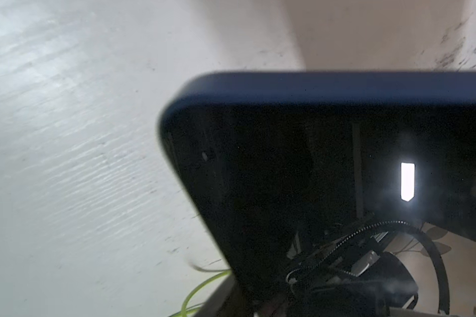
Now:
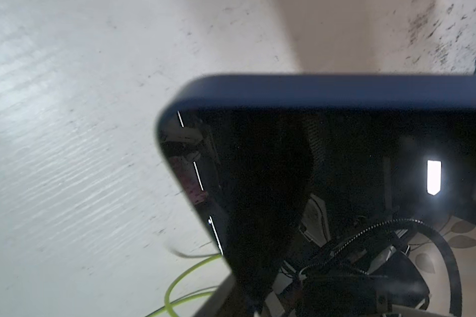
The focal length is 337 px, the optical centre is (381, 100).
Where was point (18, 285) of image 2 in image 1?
[35, 298]
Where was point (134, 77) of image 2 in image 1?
hidden
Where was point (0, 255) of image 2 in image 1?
[21, 271]
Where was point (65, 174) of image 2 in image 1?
[90, 200]
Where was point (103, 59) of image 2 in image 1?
[138, 98]
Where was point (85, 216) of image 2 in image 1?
[104, 237]
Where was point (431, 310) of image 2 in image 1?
moved
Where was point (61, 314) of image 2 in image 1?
out of view
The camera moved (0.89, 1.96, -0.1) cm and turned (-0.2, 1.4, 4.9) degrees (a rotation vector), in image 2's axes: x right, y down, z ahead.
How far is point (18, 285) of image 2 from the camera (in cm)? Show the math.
Same point in image 1: (35, 298)
Lens distortion: small, but non-square pixels can throw off triangulation
Estimated depth ≈ 15.1 cm
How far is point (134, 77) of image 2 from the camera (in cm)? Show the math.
Same point in image 1: hidden, so can't triangulate
Estimated depth ≈ 12.7 cm
